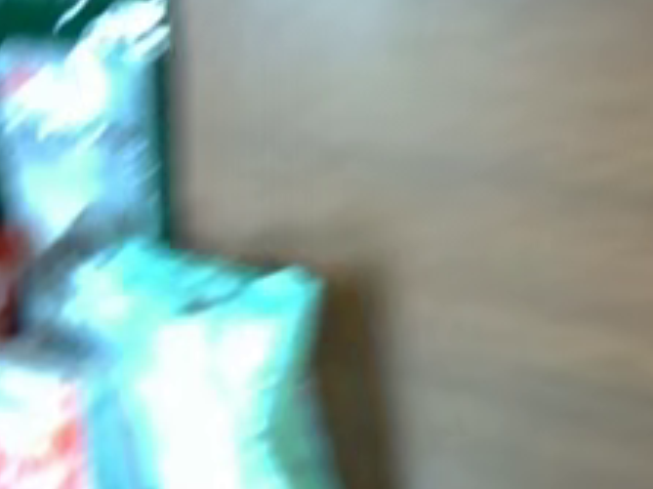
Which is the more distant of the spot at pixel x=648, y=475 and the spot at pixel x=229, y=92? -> the spot at pixel x=229, y=92
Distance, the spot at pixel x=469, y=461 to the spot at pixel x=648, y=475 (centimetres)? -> 5.8 cm
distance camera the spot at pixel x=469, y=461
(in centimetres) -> 30.0 cm
